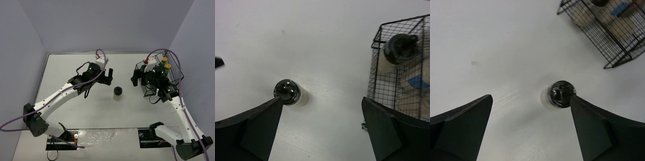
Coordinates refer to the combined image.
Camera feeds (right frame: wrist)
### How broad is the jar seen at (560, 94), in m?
0.058

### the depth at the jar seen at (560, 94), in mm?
288

